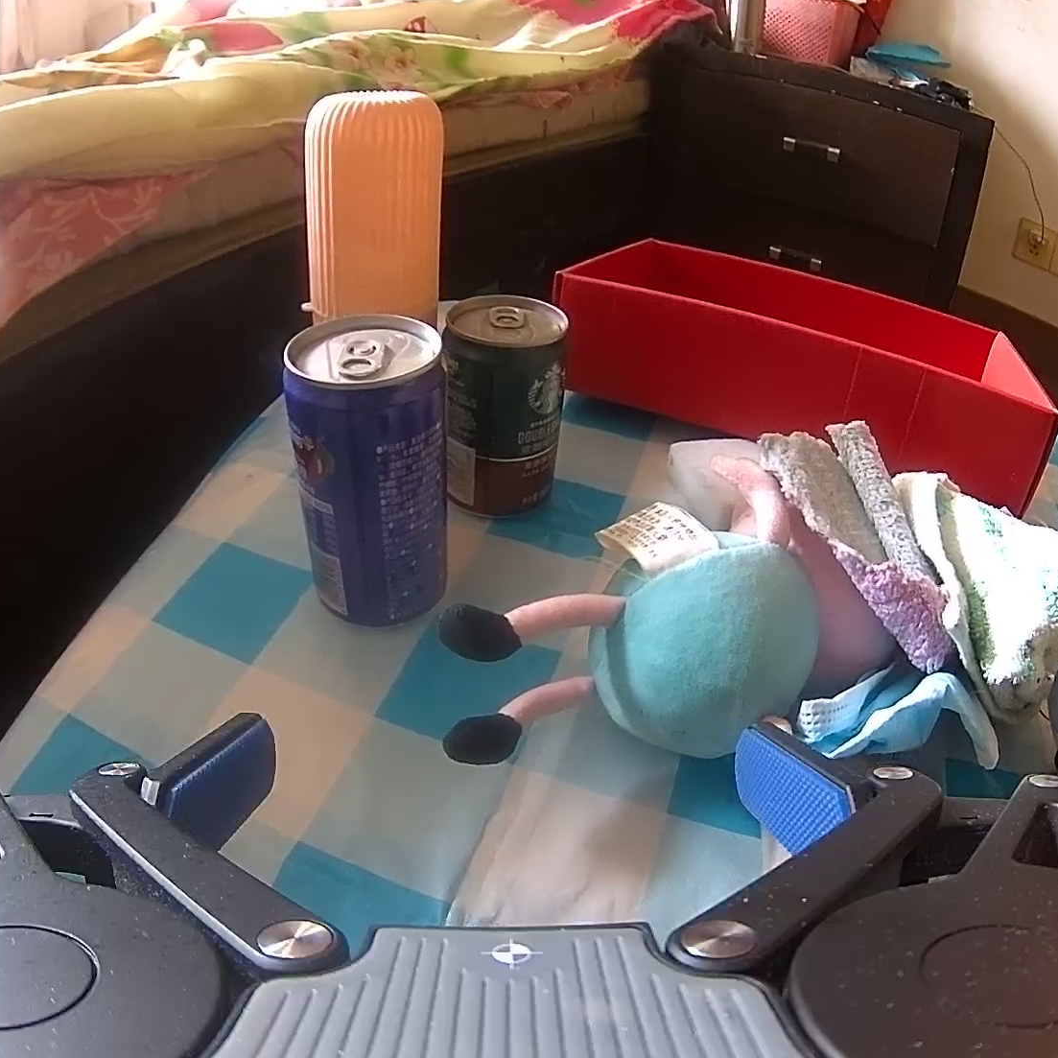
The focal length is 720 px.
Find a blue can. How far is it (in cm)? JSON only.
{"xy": [360, 380], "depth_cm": 21.0}
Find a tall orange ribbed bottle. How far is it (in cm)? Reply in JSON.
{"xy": [370, 146], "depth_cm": 23.3}
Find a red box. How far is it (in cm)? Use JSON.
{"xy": [695, 337], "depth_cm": 34.9}
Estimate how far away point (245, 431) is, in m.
0.39
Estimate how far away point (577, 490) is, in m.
0.35
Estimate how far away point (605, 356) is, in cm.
37.8
